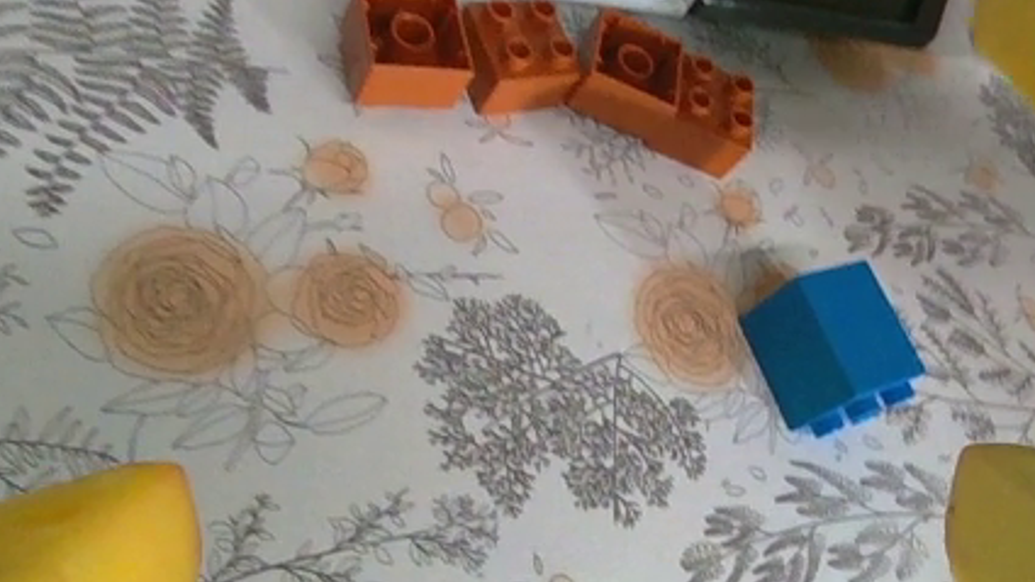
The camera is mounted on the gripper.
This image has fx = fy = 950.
Operator: If you number the objects in this photo along a horizontal line so that the loose blue brick at x=831, y=344 gets a smaller number than the loose orange bricks, do you start counting from the right or left?
Robot: right
Operator: To decrease the gap between the loose blue brick at x=831, y=344 and the loose orange bricks by moving only the loose blue brick at x=831, y=344, do I sweep it right or left in the image?
Robot: left
Operator: A caption banner slides in from one edge of the photo. From which edge, top or bottom, must it come to cover the loose orange bricks before the loose blue brick at x=831, y=344?
Robot: top
Operator: The black tray at x=826, y=8 gets reached by a sideways scan starting at the image centre if the scan goes which way, right or left?
Robot: right
